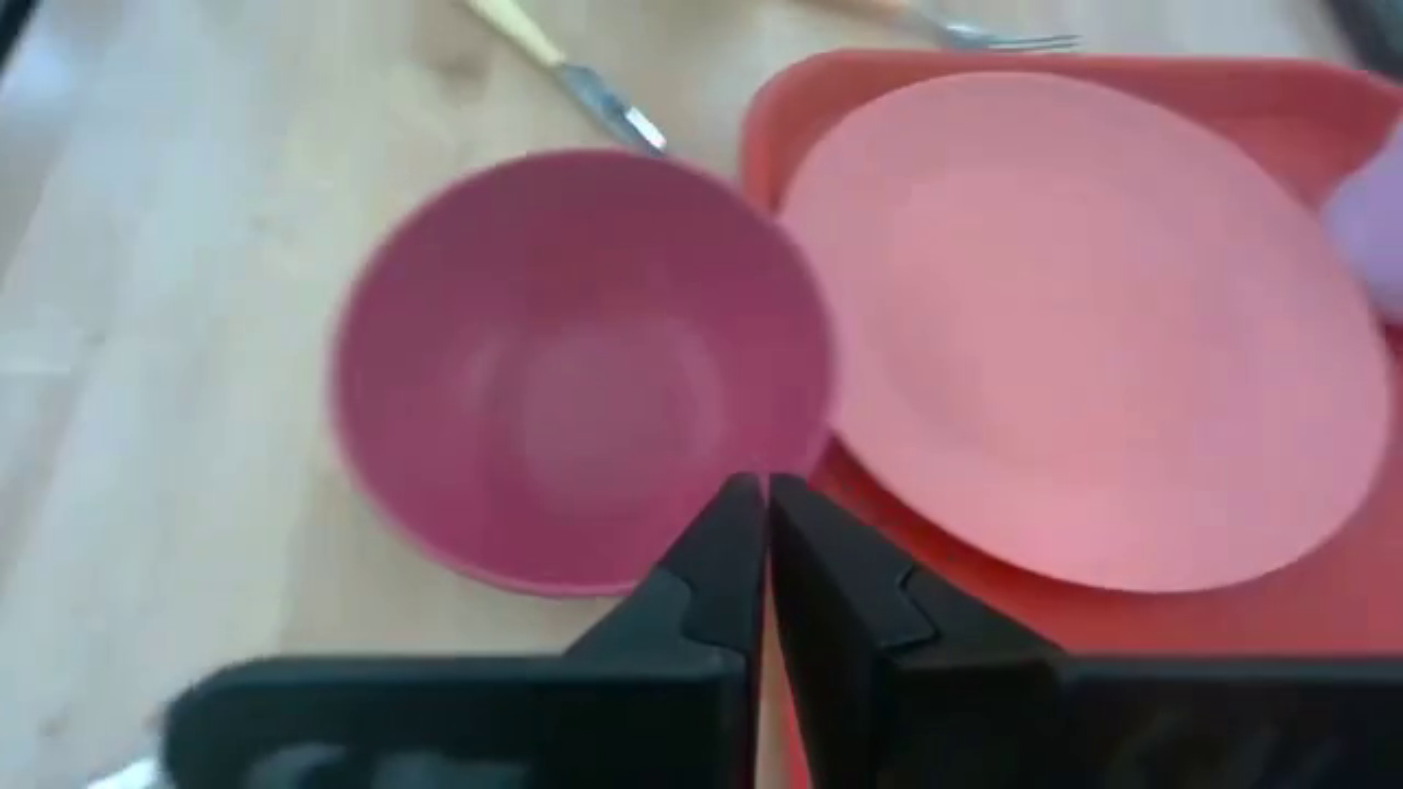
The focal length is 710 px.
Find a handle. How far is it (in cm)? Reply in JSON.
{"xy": [529, 36], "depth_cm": 36.1}
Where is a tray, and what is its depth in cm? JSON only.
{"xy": [1307, 112], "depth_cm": 37.4}
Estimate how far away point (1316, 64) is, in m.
0.37
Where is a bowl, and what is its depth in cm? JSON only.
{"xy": [582, 364], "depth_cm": 27.3}
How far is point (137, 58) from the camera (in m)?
0.35
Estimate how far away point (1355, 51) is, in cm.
40.7
